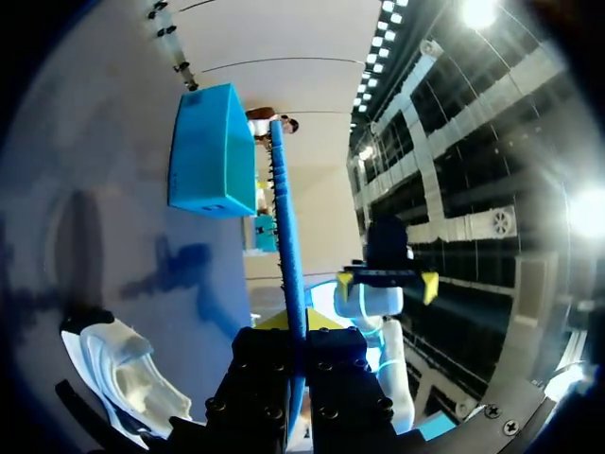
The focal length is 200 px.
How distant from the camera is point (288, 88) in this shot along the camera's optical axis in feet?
5.754

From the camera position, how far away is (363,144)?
6.278m

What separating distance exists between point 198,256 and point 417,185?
520.1 cm

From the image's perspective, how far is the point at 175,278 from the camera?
36.5 cm

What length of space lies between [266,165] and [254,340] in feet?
9.161

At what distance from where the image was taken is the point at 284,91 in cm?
179.2

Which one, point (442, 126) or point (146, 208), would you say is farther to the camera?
point (442, 126)

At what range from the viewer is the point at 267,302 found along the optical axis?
215.2cm

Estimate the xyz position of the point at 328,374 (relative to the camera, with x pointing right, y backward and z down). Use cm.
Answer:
(1.0, -6.1, 5.4)

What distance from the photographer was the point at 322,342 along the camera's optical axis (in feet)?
0.229

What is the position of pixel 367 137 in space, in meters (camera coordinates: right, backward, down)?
(2.260, -6.014, -3.199)

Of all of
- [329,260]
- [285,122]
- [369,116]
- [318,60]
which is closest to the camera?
[318,60]

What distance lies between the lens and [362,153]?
637.2 centimetres

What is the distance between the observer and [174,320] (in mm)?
329

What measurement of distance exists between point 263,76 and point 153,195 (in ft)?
6.428

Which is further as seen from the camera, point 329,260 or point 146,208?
point 329,260

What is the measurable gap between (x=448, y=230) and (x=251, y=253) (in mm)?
4071

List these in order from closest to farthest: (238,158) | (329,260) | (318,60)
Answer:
(238,158), (318,60), (329,260)

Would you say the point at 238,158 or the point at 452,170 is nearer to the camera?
the point at 238,158

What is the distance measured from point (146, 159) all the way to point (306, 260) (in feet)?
7.279

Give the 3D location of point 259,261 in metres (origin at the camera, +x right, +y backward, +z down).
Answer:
(-0.501, -2.374, 0.362)

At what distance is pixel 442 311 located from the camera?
11.707 ft

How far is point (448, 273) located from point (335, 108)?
4.071 m
